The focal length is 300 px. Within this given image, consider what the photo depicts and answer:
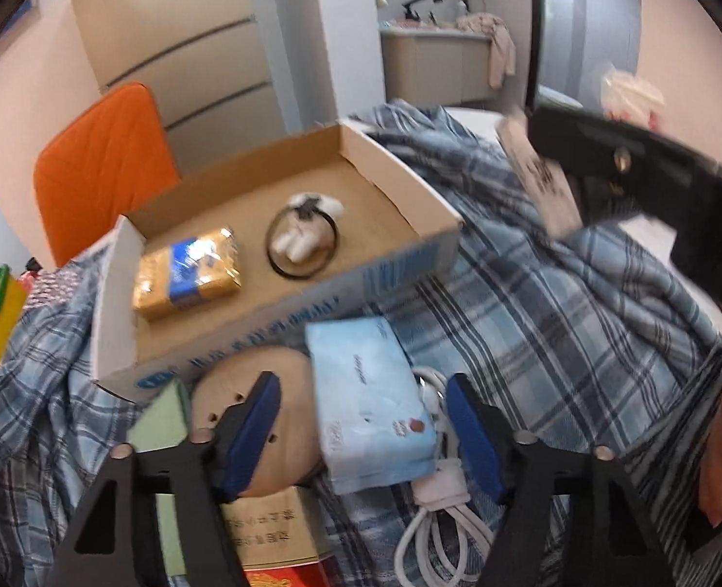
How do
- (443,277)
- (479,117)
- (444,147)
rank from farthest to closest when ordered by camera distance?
1. (479,117)
2. (444,147)
3. (443,277)

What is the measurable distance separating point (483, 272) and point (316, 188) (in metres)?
0.165

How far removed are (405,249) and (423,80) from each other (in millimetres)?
1382

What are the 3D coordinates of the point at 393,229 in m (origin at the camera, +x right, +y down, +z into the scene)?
(0.025, -0.048, 0.220)

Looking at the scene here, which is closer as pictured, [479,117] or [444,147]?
[444,147]

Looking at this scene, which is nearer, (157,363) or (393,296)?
(157,363)

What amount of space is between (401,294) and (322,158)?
0.181m

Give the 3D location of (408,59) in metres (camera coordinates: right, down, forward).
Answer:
(0.206, -1.018, 0.994)

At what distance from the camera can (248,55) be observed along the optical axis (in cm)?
65.9

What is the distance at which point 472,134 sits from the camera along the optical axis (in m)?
0.312

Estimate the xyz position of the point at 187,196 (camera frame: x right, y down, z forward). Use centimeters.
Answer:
(-16.8, -9.5, 24.4)

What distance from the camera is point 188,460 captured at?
60 millimetres

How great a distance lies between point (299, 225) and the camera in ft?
0.662

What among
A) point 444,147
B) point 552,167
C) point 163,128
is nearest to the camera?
point 552,167

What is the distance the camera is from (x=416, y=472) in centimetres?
9.6

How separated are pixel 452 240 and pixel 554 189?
0.299 ft

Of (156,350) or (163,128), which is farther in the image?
(163,128)

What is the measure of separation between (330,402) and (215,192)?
0.241 metres

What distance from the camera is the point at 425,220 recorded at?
0.639 feet

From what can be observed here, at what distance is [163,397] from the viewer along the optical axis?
0.126 metres

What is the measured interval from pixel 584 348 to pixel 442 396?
94mm

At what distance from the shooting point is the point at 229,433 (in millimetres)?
74

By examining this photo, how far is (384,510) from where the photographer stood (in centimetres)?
10.4
